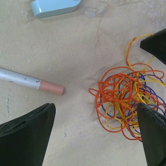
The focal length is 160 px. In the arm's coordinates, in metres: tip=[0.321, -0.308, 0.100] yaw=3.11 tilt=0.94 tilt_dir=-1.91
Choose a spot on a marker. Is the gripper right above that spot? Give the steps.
Marker: pixel (6, 75)
Where the gripper would land: (75, 100)
Gap right in the picture ≈ -0.086 m
Gap up in the picture ≈ 0.032 m
Picture right, in the arm's axes = (cos(yaw), sin(yaw)) = (cos(3.11), sin(3.11)) = (-1.000, 0.032)
Picture up, in the arm's axes = (-sin(yaw), cos(yaw)) = (-0.032, -1.000)
Move = gap right × picture right + gap up × picture up = -0.086 × (-1.000, 0.032) + 0.032 × (-0.032, -1.000) = (0.085, -0.035) m
Goal = tip + move = (0.321, -0.308) + (0.085, -0.035) = (0.406, -0.343) m
Length of the move = √(0.085² + (-0.035)²) = 0.092 m
Lined up (within 0.02 m)? 0.092 ≥ 0.02, so no
